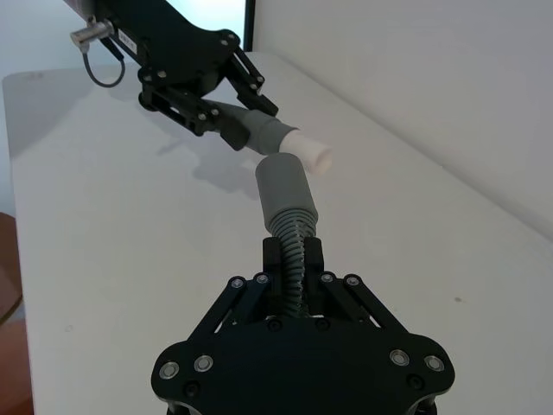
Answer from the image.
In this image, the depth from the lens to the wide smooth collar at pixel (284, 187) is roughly 17.5cm.
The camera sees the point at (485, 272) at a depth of 31.5cm.
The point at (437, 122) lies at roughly 44.8cm from the camera.
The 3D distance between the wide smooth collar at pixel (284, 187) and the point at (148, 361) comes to 16.6cm.
